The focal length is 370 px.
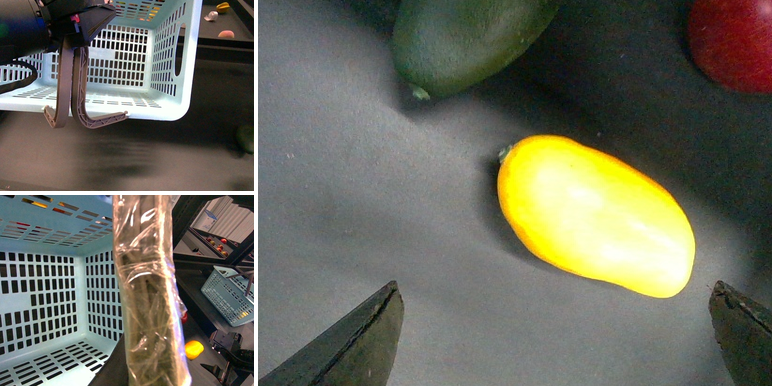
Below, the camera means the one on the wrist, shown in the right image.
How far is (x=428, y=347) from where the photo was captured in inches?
7.36

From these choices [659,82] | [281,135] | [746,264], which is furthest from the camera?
[746,264]

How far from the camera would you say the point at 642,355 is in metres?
0.230

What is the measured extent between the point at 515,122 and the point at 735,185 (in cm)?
15.8

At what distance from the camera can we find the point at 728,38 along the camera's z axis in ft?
0.624

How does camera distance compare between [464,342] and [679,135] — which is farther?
[679,135]

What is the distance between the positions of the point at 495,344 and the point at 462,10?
0.526 feet

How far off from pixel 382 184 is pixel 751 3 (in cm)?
19.4

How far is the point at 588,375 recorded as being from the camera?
218 millimetres

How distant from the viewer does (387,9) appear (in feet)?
0.571

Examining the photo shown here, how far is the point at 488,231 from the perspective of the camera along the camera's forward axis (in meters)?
0.192

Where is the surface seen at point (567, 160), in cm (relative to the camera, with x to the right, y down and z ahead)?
(2.3, -1.4, 16.9)

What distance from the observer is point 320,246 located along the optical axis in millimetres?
169

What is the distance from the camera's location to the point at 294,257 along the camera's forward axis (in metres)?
0.166

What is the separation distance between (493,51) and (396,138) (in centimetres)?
6.1

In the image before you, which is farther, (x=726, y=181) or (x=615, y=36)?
(x=726, y=181)

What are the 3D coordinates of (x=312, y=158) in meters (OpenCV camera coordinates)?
(-0.090, -0.015, 0.166)

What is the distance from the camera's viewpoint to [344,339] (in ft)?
0.246

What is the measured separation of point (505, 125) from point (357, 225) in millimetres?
86

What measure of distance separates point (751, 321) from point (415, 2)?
0.148 meters

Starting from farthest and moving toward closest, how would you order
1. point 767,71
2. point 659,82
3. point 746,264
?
point 746,264 → point 659,82 → point 767,71

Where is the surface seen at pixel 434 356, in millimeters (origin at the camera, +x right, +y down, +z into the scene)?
(-42, 84, 188)

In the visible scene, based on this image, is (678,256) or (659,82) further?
(659,82)
